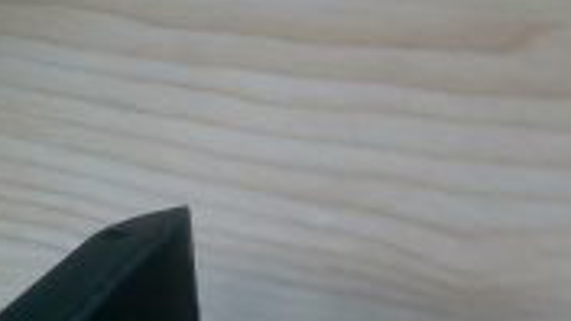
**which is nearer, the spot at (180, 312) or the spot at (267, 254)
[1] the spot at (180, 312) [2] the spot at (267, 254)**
[1] the spot at (180, 312)

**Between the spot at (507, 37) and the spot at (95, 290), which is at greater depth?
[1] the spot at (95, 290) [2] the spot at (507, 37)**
[2] the spot at (507, 37)

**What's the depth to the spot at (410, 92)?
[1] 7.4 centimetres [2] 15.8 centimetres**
[2] 15.8 centimetres

